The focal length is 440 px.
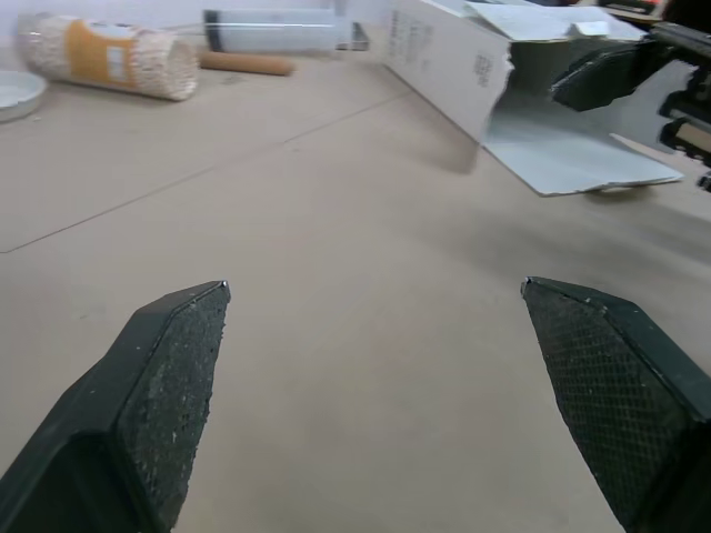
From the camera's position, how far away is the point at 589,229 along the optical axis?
0.282 meters

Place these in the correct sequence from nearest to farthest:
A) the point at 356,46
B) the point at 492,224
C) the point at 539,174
the point at 492,224 → the point at 539,174 → the point at 356,46

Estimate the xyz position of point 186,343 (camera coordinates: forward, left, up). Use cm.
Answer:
(7.6, 3.0, -1.4)

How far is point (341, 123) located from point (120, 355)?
34.0 cm

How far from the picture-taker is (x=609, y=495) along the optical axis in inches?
2.79

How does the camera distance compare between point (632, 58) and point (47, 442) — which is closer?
point (47, 442)

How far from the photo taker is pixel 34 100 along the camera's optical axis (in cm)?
33.7

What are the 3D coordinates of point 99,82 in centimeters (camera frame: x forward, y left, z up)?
(36.9, 22.1, 15.5)

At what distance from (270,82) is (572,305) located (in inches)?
16.82

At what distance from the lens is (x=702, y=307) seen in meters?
0.228

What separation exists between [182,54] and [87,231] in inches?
8.56

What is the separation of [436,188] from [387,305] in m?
0.125

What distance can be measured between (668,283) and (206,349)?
258 millimetres

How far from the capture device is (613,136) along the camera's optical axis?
410 mm

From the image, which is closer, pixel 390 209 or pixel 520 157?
pixel 390 209

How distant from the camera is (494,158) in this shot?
0.352 meters

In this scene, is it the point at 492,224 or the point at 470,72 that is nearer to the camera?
the point at 492,224

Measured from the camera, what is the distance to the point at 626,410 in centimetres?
6.7

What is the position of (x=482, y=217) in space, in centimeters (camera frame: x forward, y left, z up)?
(27.8, -8.1, 3.0)

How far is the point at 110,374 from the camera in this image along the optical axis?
6.1 centimetres

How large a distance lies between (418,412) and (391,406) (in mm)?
10

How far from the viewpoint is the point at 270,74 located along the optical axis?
18.14 inches

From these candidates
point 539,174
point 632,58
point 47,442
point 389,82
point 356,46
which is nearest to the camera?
point 47,442
